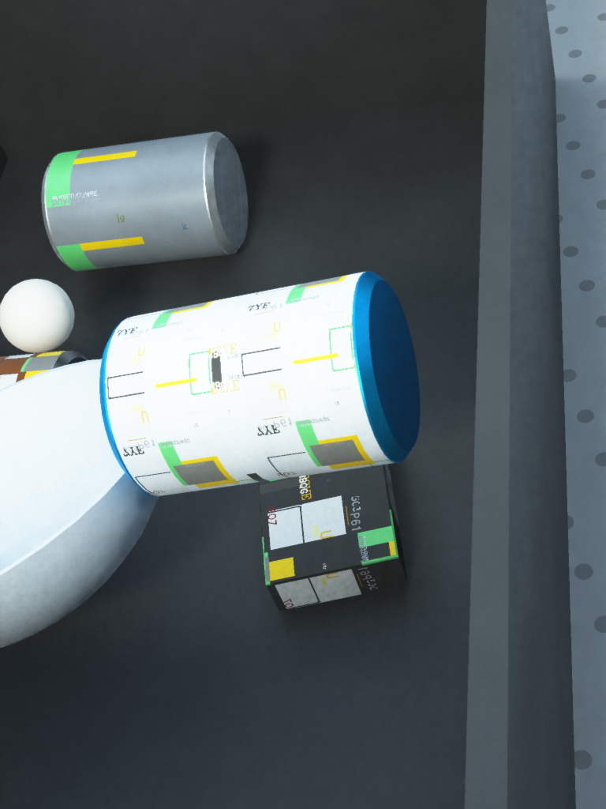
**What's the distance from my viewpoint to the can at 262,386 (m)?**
around 0.467 m

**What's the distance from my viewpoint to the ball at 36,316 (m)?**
around 0.669 m

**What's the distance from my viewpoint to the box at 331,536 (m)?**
around 0.610 m

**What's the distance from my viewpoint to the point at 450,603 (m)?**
around 0.601 m

